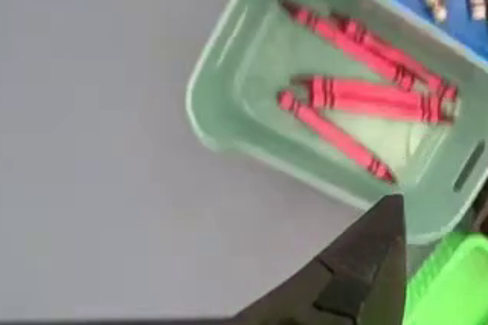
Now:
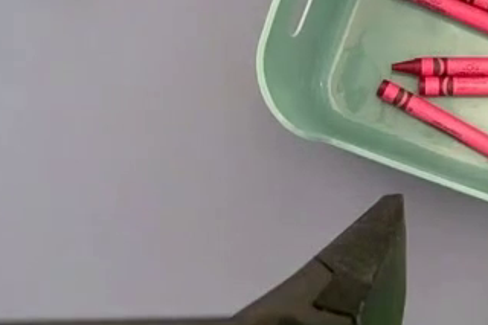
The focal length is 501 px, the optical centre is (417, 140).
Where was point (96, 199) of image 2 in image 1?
[36, 141]
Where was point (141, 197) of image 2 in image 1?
[75, 145]
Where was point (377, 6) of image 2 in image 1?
[287, 29]
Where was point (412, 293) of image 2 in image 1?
[282, 238]
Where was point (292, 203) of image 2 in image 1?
[200, 165]
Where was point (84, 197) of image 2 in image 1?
[25, 138]
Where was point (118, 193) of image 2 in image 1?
[55, 138]
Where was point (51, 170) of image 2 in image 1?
out of view
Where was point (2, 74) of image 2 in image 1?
out of view
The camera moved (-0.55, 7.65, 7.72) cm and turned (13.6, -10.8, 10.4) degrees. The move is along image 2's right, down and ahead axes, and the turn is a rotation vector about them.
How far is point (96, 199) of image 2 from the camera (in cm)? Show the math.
In image 1: (36, 141)
Lens distortion: small
Corrected for the turn = (36, 141) rotated by (-13.6, 10.8, -10.4) degrees = (171, 312)
Disparity in y = 312 - 199 = 113 px
Pixels from centre = 312 - 140 = 172 px
Depth = (focal length * move down - pixels from centre * move ahead) / disparity = (501 * 7.65 - 172 * 7.72) / 113 = (3832.65 - 1327.84) / 113 = 2504.81 / 113 = 22.2 cm
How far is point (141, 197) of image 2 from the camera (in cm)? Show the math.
In image 1: (75, 145)
Lens distortion: small
Corrected for the turn = (75, 145) rotated by (-13.6, 10.8, -10.4) degrees = (204, 310)
Disparity in y = 310 - 197 = 113 px
Pixels from centre = 310 - 140 = 170 px
Depth = (focal length * move down - pixels from centre * move ahead) / disparity = (501 * 7.65 - 170 * 7.72) / 113 = (3832.65 - 1312.4) / 113 = 2520.25 / 113 = 22.3 cm
